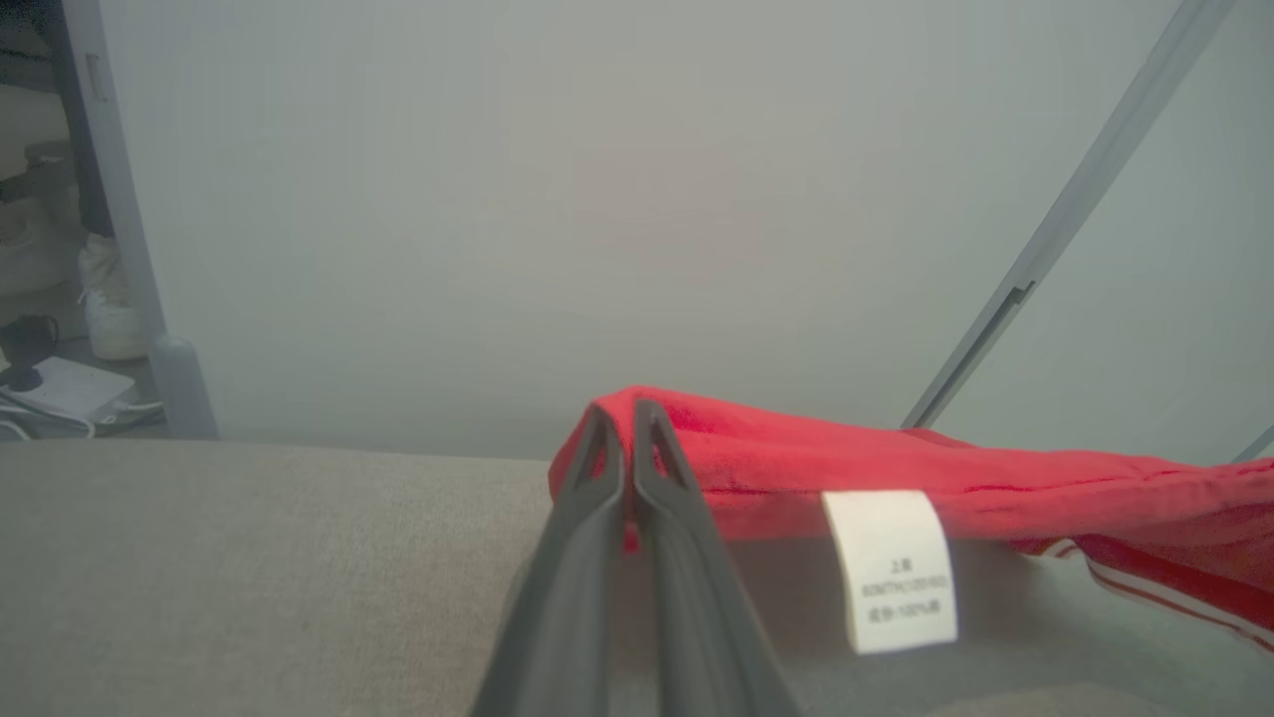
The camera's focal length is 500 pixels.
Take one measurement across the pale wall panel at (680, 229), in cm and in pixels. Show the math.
True size ≈ 92.2 cm
Edges: (144, 229), (1032, 229)
Size in pixels = 1032 − 144 = 888 px
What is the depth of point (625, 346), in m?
0.57
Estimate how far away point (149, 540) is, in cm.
21.3
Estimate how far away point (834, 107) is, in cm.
46.4
